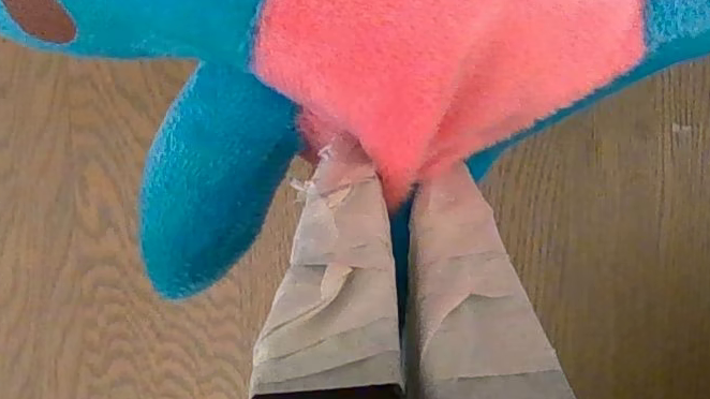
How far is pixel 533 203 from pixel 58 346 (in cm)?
39.2

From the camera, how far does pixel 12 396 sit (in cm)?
55.8

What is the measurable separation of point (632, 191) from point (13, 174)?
0.477 metres

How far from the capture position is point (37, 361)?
55.3cm

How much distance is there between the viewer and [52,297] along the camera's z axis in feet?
1.787

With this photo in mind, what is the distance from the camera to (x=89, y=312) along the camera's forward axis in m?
0.546

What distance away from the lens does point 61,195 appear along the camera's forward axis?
1.748ft

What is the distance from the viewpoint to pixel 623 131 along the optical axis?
53.4 cm

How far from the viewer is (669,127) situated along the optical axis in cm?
53.4

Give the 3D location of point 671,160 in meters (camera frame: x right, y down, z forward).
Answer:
(0.238, -0.030, 0.537)

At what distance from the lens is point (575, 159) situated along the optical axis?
0.536 m

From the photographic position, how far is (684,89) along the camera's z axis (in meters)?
0.530

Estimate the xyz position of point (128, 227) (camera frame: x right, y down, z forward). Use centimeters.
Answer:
(-17.7, 2.2, 53.4)

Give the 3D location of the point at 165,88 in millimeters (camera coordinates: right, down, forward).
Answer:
(-146, -85, 525)
